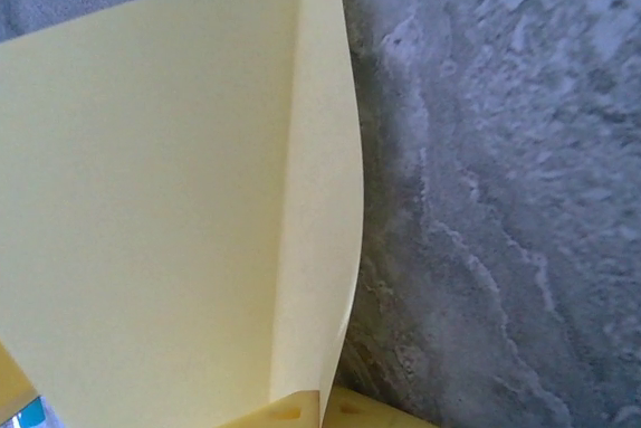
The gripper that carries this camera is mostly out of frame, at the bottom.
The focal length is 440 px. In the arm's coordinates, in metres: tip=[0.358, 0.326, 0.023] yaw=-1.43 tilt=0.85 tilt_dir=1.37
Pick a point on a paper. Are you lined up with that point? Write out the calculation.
Paper: at (156, 221)
Where the gripper would land, going straight down: (333, 403)
Gap right in the image ≈ -0.027 m
Gap up in the image ≈ 0.041 m
Image right, in the arm's axes = (cos(yaw), sin(yaw)) = (cos(-1.43), sin(-1.43)) = (0.140, -0.990)
Image up, in the arm's axes = (-sin(yaw), cos(yaw)) = (0.990, 0.140)
Move = gap right × image right + gap up × image up = -0.027 × (0.140, -0.990) + 0.041 × (0.990, 0.140) = (0.037, 0.032) m
New position = tip + move = (0.358, 0.326) + (0.037, 0.032) = (0.395, 0.358) m
Length of the move = √(0.037² + 0.032²) = 0.049 m
Lined up (within 0.02 m)? 0.049 ≥ 0.02, so no
